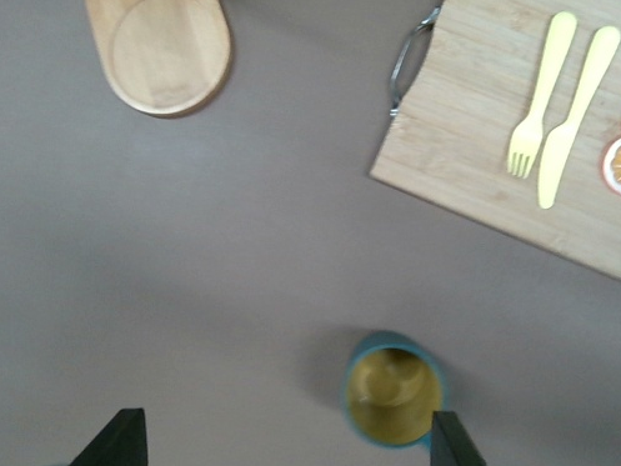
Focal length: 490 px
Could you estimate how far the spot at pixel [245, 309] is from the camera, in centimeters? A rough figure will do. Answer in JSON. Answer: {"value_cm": 49}
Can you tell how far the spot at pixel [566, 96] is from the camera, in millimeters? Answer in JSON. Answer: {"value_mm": 448}
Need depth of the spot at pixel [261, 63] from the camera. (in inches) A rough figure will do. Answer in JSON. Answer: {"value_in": 20}
